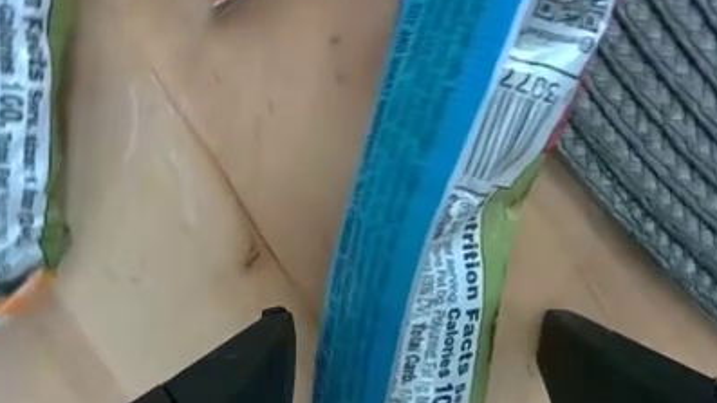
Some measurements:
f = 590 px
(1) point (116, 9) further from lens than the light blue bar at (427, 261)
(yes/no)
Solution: yes
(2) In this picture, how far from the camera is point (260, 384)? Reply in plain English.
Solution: As far as I can tell, point (260, 384) is 3.2 inches from the camera.
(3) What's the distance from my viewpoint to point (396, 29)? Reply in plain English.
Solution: Measured from the camera, point (396, 29) is 3.6 inches away.
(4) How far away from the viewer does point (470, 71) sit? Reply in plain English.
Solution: Point (470, 71) lies at roughly 3.2 inches from the camera.
